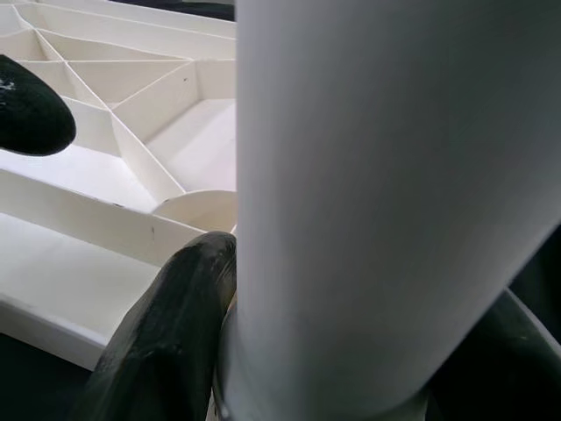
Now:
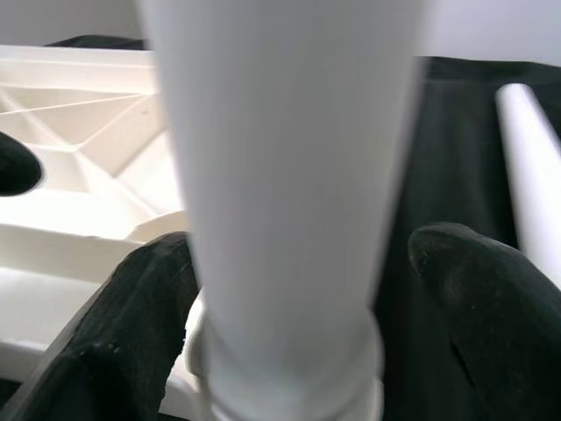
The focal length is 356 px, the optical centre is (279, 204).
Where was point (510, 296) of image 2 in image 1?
out of view
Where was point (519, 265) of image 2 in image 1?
on the gripper
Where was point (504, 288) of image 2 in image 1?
on the gripper
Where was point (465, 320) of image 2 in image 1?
on the gripper
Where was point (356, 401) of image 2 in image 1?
out of view
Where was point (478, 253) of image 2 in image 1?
on the gripper
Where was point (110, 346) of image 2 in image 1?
on the gripper
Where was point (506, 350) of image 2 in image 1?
out of view
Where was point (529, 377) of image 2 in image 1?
out of view
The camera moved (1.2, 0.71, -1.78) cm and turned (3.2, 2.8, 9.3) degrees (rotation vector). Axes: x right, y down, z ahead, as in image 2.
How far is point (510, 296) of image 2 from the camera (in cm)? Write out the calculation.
In image 1: out of view, so can't triangulate
Depth by eye ≈ 6.2 cm
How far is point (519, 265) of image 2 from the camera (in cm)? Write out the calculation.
In image 1: it moves with the camera, so can't triangulate
Depth by eye ≈ 6.7 cm
